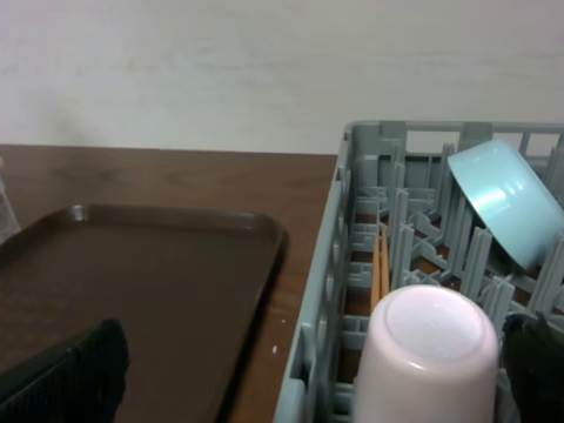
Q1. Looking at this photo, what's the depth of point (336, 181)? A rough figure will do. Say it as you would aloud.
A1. thirty-two centimetres

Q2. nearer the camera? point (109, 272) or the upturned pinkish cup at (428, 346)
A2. the upturned pinkish cup at (428, 346)

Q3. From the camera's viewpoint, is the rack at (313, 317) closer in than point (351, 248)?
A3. yes

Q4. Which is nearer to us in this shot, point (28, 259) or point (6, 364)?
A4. point (6, 364)

